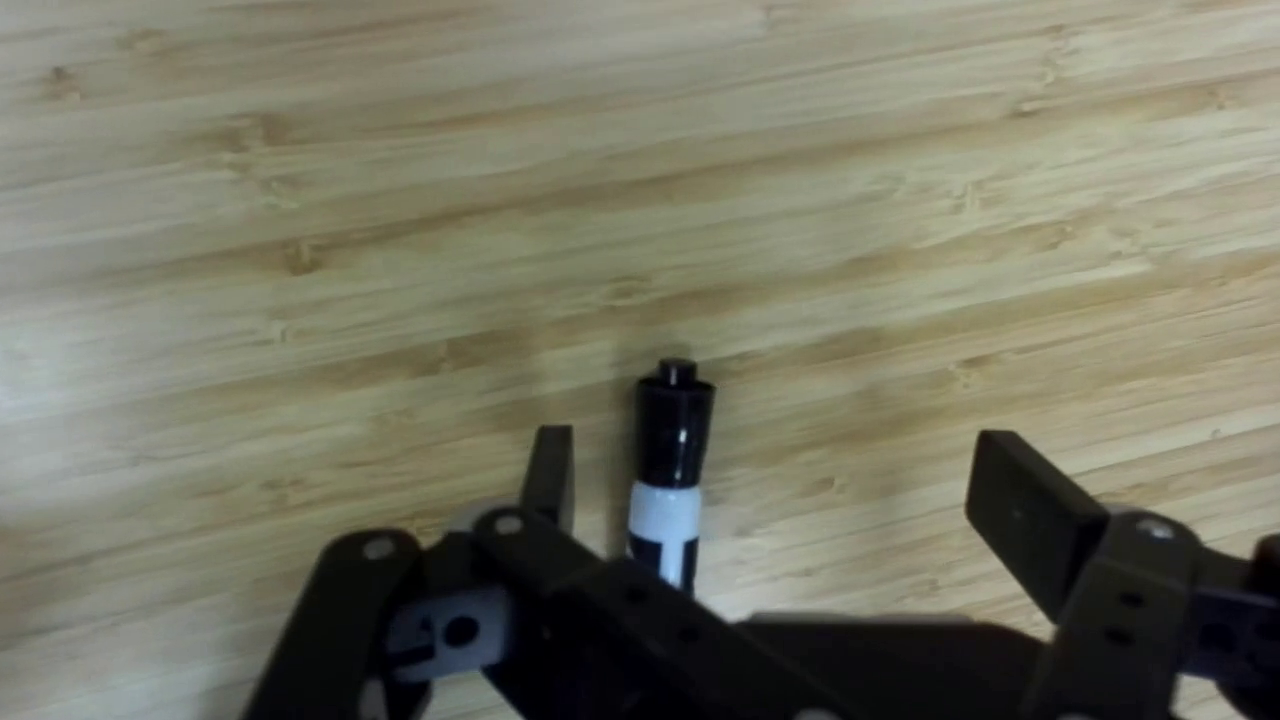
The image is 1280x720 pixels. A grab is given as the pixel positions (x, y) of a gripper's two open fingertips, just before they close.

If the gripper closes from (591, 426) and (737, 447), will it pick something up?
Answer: Yes

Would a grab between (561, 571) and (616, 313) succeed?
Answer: No

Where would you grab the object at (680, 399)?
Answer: [[587, 450], [742, 456]]

